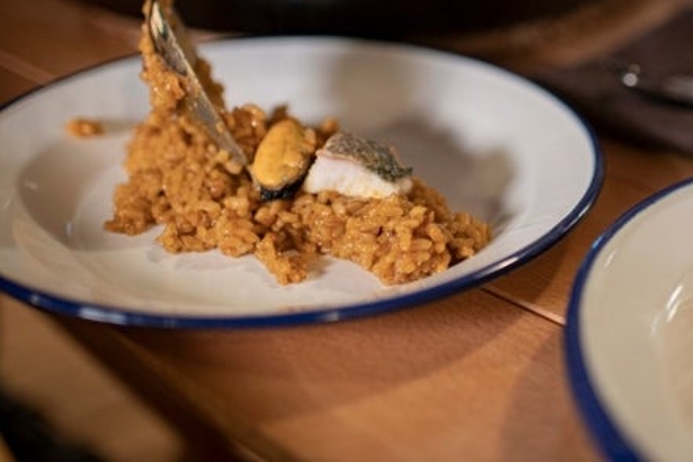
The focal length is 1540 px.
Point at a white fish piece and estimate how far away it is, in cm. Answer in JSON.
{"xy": [358, 169], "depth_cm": 63.4}
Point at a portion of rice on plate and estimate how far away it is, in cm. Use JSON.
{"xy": [281, 190], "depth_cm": 64.2}
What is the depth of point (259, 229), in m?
0.628
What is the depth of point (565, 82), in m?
0.777
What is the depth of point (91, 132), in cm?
70.5
